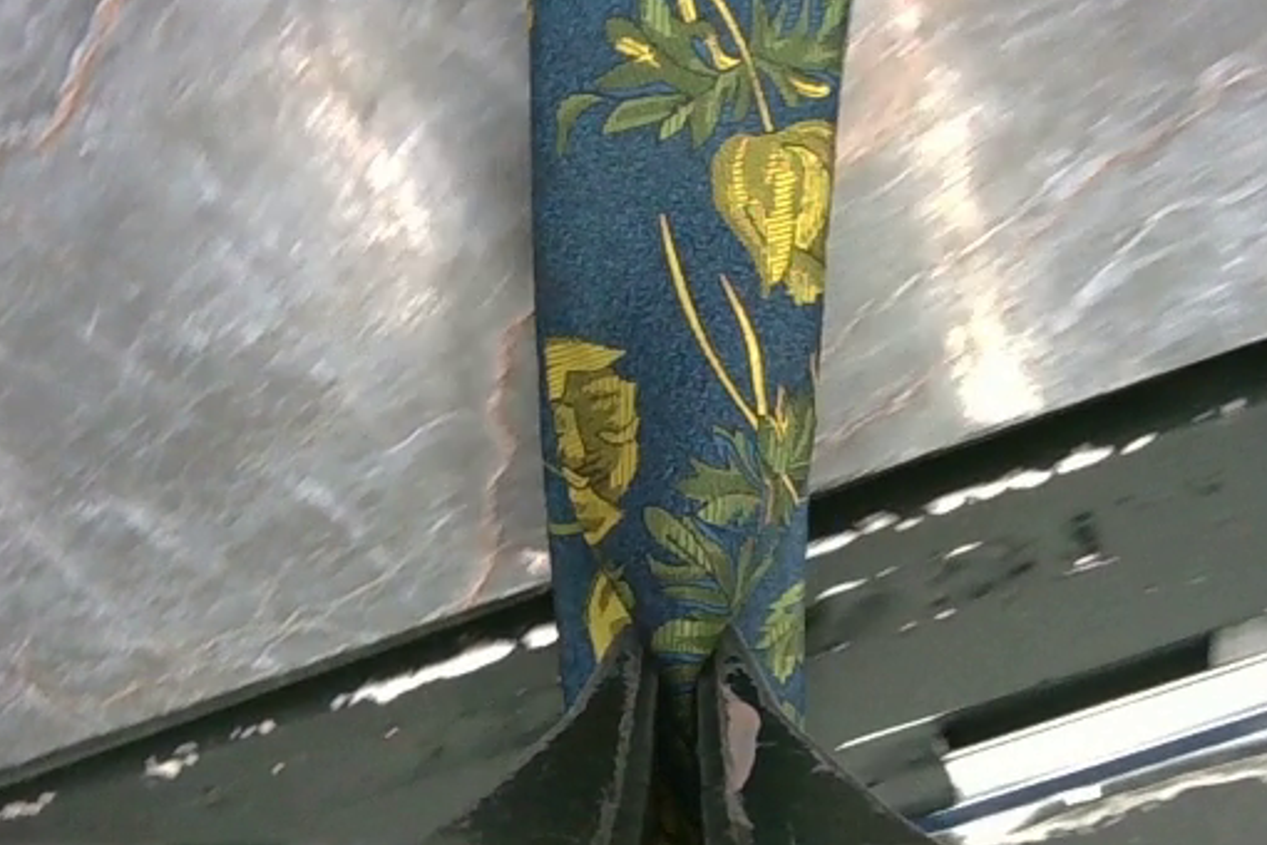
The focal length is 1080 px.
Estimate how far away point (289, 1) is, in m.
0.129
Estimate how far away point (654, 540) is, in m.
0.138
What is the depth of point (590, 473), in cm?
13.7
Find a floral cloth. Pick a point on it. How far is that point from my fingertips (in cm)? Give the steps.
Where the fingertips would meet: at (678, 652), depth ~ 14.9 cm
Floral cloth: at (686, 6), depth ~ 12.4 cm
Ahead = object depth - fingertip depth = 12.4 - 14.9 = -2.5 cm
Right of the fingertips ~ 0.1 cm
Down from the fingertips ~ -7.8 cm
Distance = sqrt(ahead**2 + right**2 + down**2) = sqrt((-2.5)**2 + 0.1**2 + (-7.8)**2) = 8.2 cm
